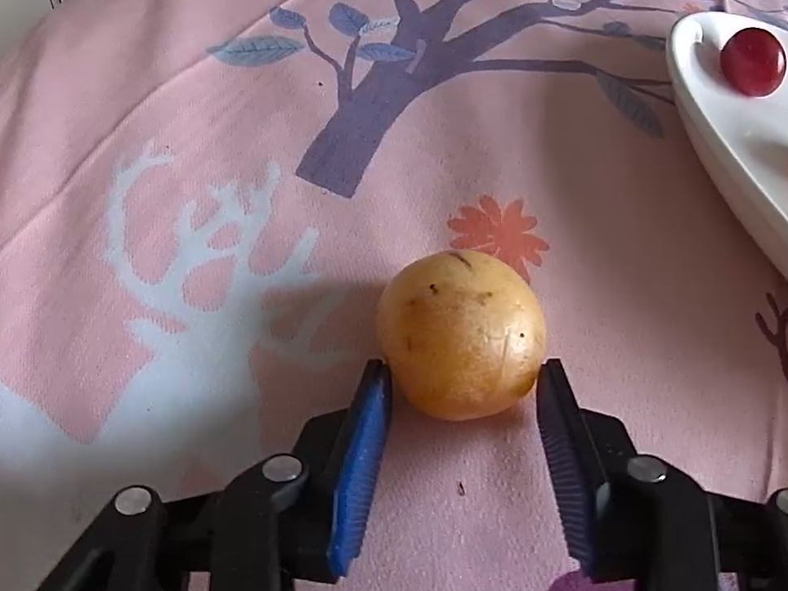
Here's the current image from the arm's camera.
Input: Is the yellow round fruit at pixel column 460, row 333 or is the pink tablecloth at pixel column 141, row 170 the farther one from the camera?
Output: the pink tablecloth
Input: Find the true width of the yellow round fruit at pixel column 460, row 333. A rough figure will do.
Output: approx. 4cm
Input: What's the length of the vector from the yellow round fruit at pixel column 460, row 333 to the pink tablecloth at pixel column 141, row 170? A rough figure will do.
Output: approx. 13cm
